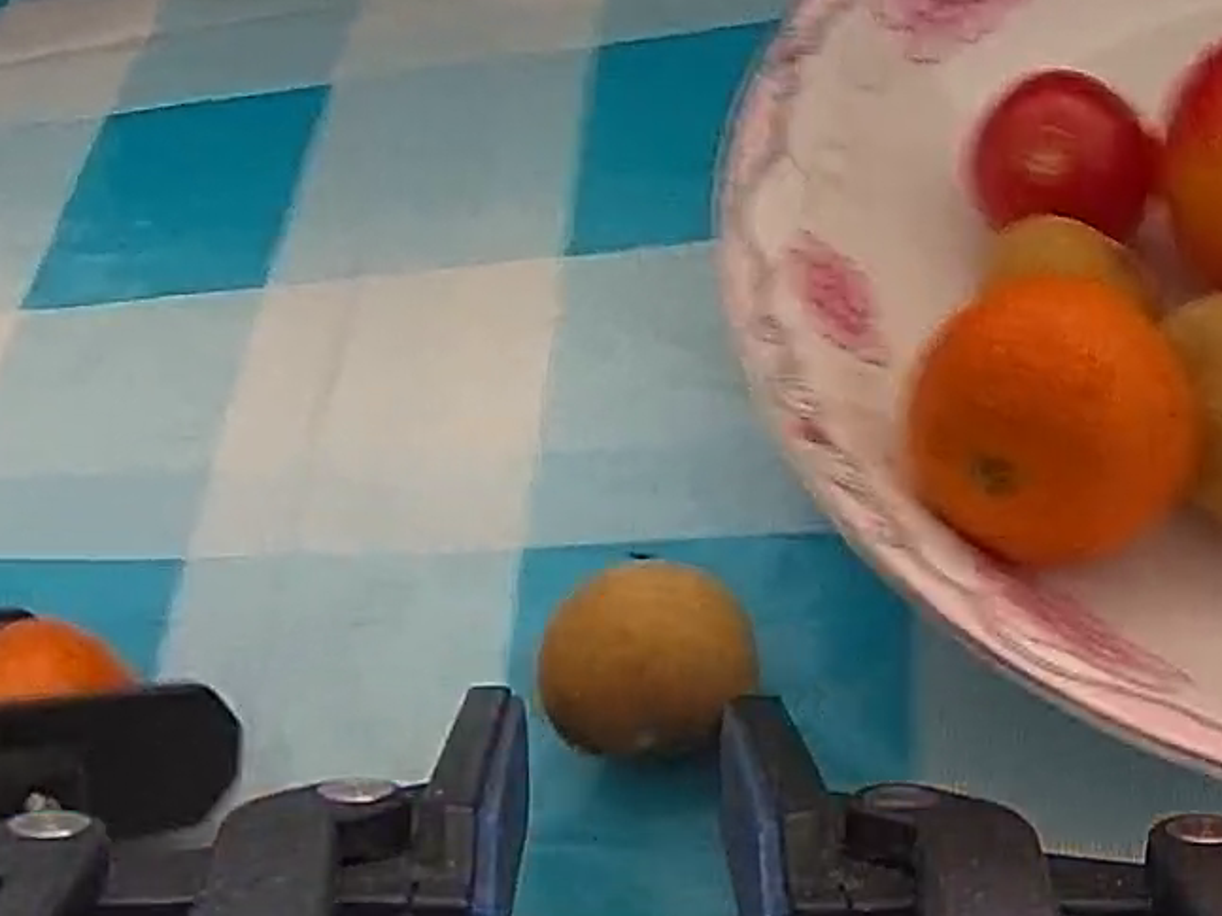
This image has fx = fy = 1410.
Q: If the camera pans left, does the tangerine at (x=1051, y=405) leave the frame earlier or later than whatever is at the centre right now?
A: earlier
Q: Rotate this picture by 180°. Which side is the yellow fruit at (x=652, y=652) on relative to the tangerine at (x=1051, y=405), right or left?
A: right
